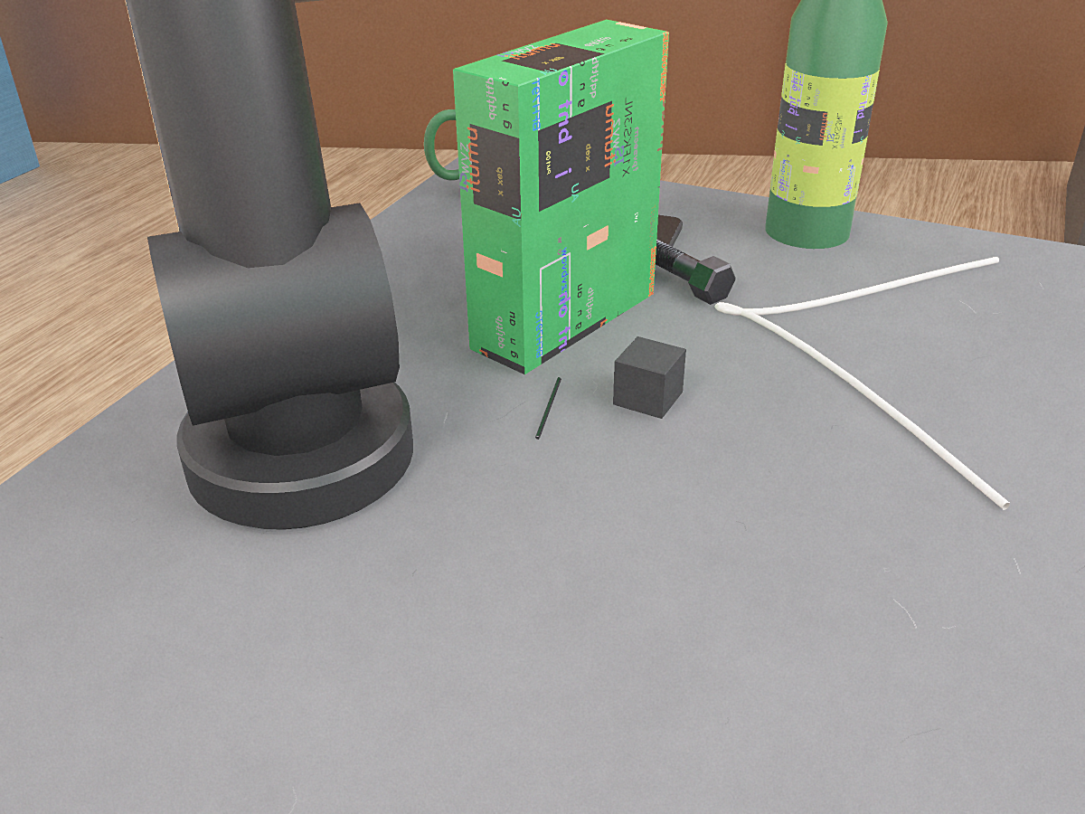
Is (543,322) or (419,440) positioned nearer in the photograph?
(419,440)

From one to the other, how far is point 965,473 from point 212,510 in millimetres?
459

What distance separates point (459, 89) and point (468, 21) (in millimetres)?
2766

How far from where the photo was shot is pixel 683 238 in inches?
36.04

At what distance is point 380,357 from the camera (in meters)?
0.570

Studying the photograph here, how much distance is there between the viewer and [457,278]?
85.5 cm

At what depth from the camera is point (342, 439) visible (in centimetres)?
60.8

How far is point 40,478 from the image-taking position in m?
0.636

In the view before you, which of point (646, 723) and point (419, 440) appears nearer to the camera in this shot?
point (646, 723)

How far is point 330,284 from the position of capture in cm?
54.5

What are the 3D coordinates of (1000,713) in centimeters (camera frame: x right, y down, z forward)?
(21.8, 14.6, 48.1)

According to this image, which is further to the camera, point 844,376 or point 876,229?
point 876,229

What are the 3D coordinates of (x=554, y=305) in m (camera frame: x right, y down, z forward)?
(0.009, -0.073, 0.725)

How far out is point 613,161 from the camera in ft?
2.346

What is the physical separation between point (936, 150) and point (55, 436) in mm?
2767

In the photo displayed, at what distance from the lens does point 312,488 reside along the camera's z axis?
1.891 ft

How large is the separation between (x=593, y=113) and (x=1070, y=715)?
1.483ft

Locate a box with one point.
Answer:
(560, 186)
